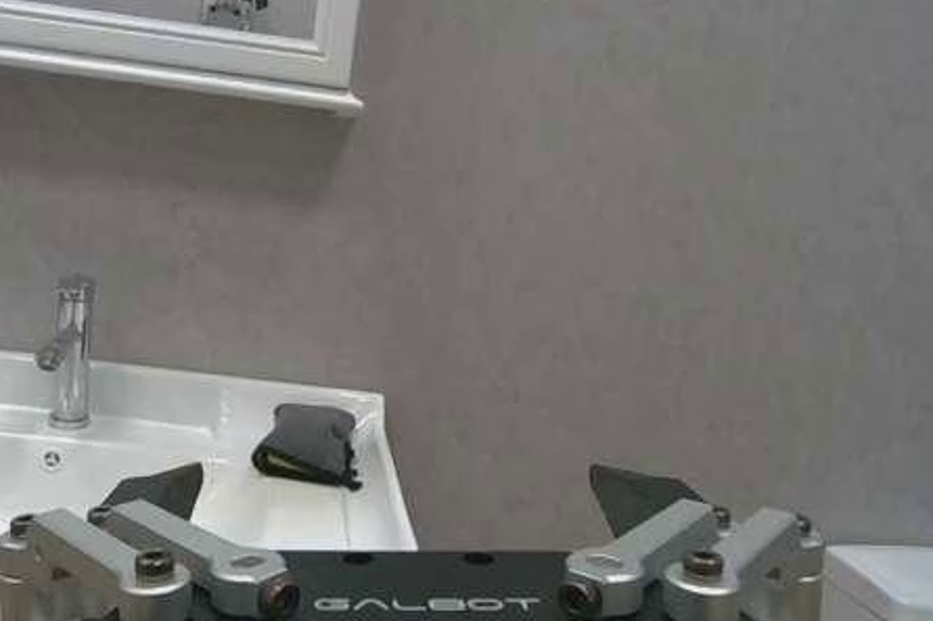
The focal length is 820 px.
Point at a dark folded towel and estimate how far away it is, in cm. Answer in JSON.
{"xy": [306, 442], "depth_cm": 96.6}
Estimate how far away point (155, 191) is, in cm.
106.7
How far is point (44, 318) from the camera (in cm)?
108.4
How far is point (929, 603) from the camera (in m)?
1.021
